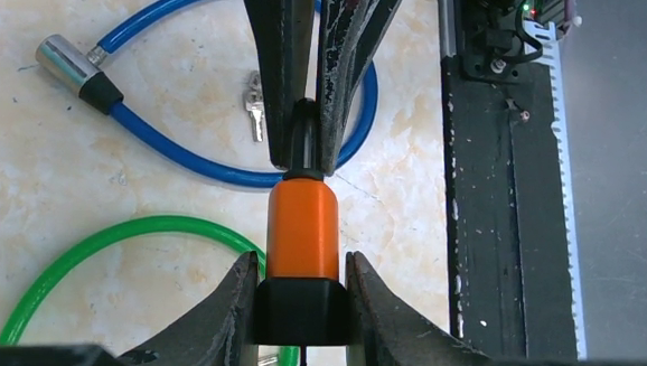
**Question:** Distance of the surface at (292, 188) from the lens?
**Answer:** 12.5 centimeters

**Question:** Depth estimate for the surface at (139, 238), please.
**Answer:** 33.7 centimeters

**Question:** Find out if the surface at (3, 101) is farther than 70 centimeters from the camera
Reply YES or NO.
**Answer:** NO

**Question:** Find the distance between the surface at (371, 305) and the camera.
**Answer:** 10.0 centimeters

